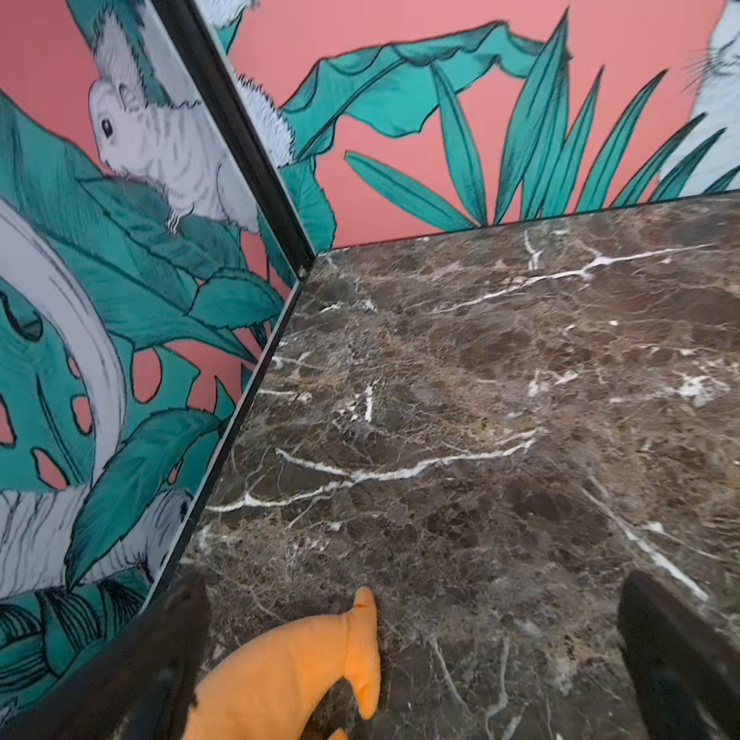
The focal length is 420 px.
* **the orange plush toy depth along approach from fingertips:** 62 mm
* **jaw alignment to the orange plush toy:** 79 mm to the left; 159 mm down
